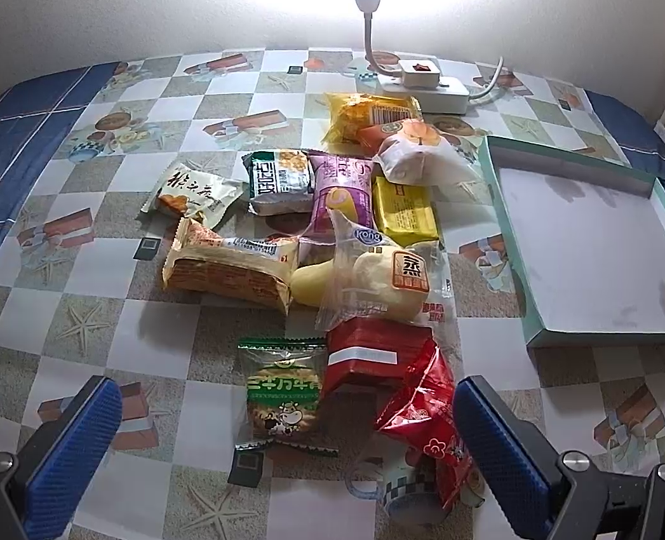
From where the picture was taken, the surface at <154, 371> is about 25 cm away.
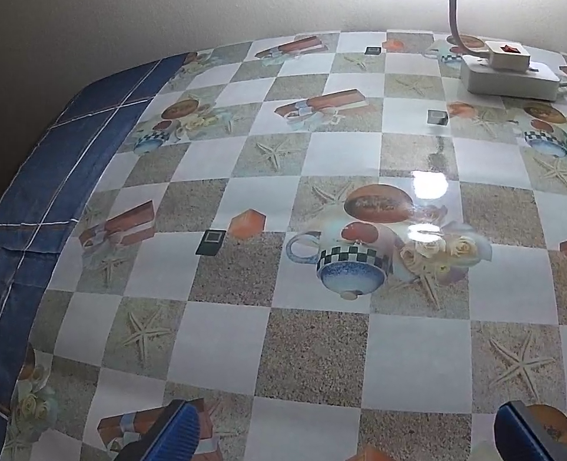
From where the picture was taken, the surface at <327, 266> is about 25 cm away.
